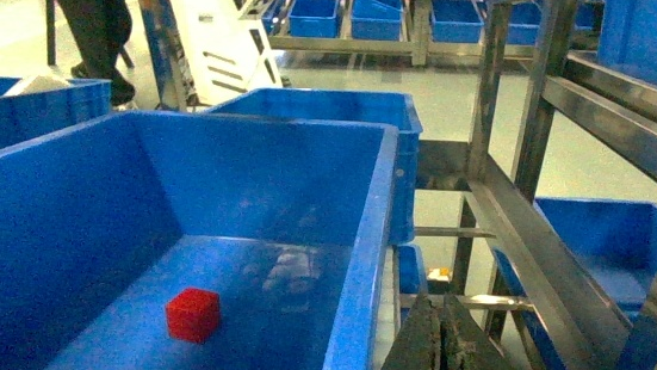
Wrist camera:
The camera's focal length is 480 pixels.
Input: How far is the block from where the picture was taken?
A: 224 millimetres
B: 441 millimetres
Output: B: 441 millimetres
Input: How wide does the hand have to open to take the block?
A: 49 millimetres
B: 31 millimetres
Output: A: 49 millimetres
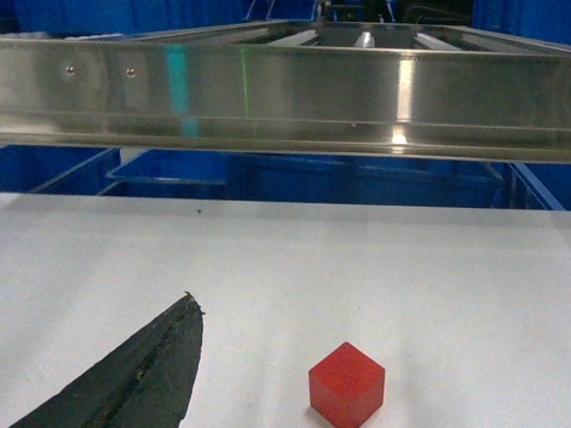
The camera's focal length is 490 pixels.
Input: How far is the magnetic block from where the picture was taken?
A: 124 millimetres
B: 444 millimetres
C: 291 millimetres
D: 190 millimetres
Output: C: 291 millimetres
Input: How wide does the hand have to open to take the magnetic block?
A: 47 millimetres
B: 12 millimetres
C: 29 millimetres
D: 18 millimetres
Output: A: 47 millimetres
